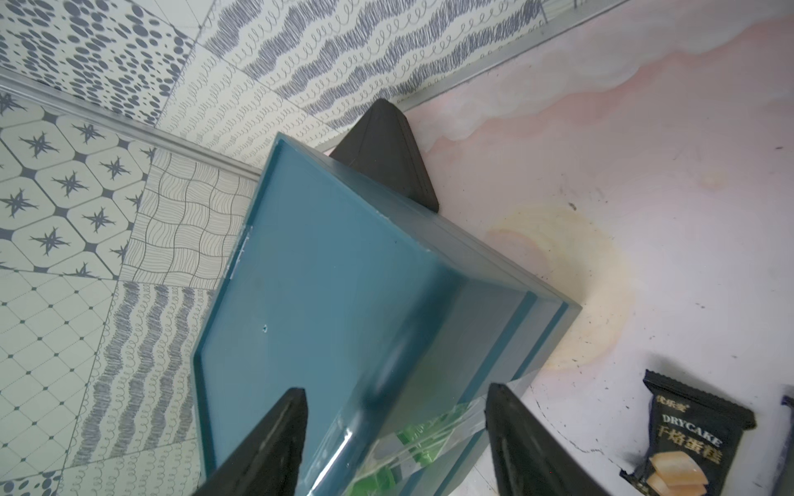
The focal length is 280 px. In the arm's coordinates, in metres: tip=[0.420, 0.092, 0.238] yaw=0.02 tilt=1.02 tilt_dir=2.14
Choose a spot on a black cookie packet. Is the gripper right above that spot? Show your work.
Black cookie packet: at (699, 424)
Going straight down, the gripper lands at: (412, 399)
Error right in the picture ≈ 0.086 m
Error up in the picture ≈ -0.025 m
Picture right, in the arm's axes = (cos(yaw), sin(yaw)) = (cos(0.02), sin(0.02)) = (1.000, 0.020)
Picture up, in the arm's axes = (-sin(yaw), cos(yaw)) = (-0.020, 1.000)
Move = error right × picture right + error up × picture up = 0.086 × (1.000, 0.020) + (-0.025) × (-0.020, 1.000) = (0.086, -0.023) m
New position = tip + move = (0.420, 0.092) + (0.086, -0.023) = (0.506, 0.069) m
Distance to move = √(0.086² + (-0.023)²) = 0.089 m
Lined up (within 0.02 m)? 0.089 ≥ 0.02, so no
